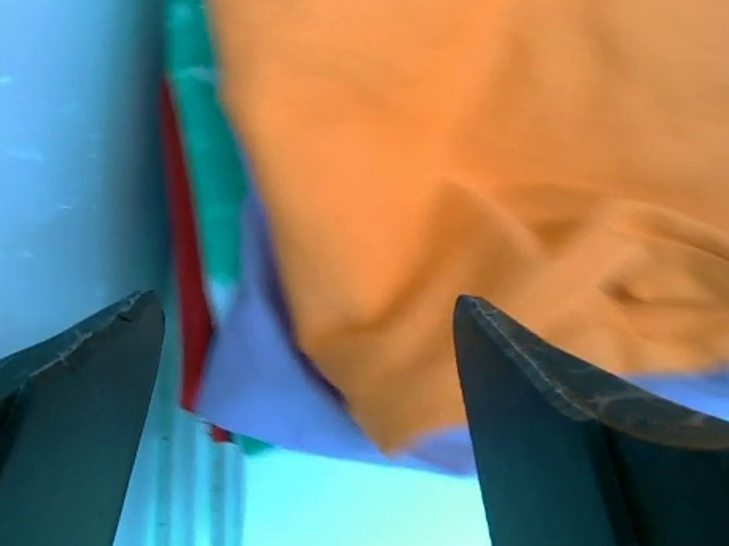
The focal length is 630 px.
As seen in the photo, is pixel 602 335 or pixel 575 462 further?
pixel 602 335

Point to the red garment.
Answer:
[185, 281]

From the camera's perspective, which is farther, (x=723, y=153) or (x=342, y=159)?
(x=723, y=153)

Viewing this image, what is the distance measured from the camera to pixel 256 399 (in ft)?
0.799

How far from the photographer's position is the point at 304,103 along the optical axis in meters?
0.228

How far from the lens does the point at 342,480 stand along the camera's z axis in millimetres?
372

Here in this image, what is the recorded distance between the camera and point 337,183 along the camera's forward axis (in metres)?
0.227

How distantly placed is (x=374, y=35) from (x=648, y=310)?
0.154 m

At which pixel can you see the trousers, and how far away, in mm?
(515, 91), 258 mm

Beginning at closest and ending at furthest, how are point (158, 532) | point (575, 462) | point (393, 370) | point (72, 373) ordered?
1. point (575, 462)
2. point (72, 373)
3. point (393, 370)
4. point (158, 532)

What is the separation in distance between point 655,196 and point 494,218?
7.8cm

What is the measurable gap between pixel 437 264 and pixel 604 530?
16.9cm

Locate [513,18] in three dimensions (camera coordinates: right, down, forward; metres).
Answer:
(0.062, -0.107, 0.258)

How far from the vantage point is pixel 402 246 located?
234 mm

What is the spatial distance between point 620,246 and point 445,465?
0.371ft

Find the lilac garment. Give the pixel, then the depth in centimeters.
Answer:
[248, 376], 24.5 centimeters

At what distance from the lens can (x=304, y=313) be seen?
230 millimetres

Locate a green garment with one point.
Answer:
[210, 123]

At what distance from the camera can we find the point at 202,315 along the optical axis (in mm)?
281

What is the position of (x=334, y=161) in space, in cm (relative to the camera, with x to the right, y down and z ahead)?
(-1.1, -4.1, 22.8)

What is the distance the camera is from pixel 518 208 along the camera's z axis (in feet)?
0.818
